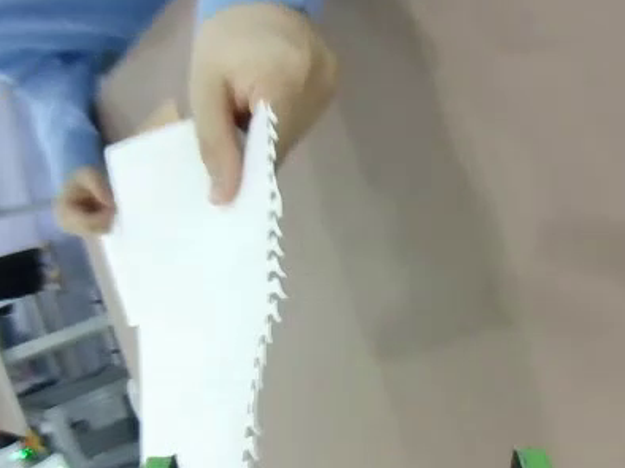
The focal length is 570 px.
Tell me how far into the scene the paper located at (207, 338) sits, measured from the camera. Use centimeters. 29.7 centimeters
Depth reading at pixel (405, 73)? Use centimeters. 36.9 centimeters
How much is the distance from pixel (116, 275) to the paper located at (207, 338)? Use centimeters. 51.9 centimeters
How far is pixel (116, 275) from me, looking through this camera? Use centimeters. 76.9 centimeters
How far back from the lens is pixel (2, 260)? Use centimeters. 334.4 centimeters
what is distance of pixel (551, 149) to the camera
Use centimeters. 30.6 centimeters
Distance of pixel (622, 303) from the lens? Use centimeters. 29.0 centimeters
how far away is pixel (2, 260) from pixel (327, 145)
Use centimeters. 354.3 centimeters
